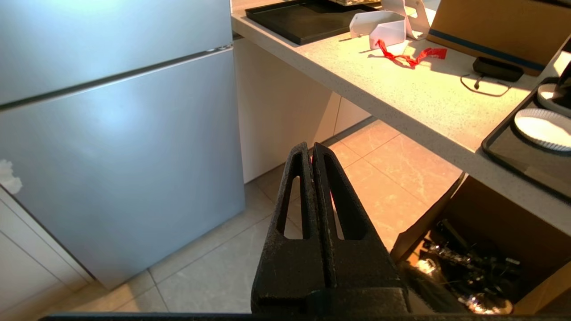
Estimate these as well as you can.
<question>Determine whether the spot at (x=515, y=118) is positioned farther from the camera than the tiled floor at (x=214, y=263).</question>
<answer>No.</answer>
<question>Compute the depth of the open carton at (x=469, y=249) in camera coordinates. I need it in millimeters. A rough figure will do. Tell me briefly.</question>
<answer>Maybe 1103 millimeters.</answer>
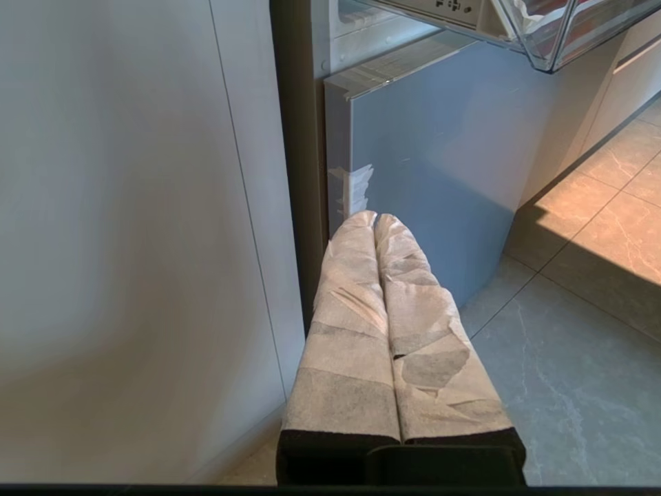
<question>Determine whether the spot at (x=291, y=358) is positioned farther from the camera than the spot at (x=205, y=55).</question>
<answer>Yes.</answer>
<question>Compute the depth of the drawer at (x=547, y=35) in camera coordinates. I need it in millimeters. A rough figure will do. Tell me briefly.</question>
<answer>Maybe 391 millimeters.</answer>
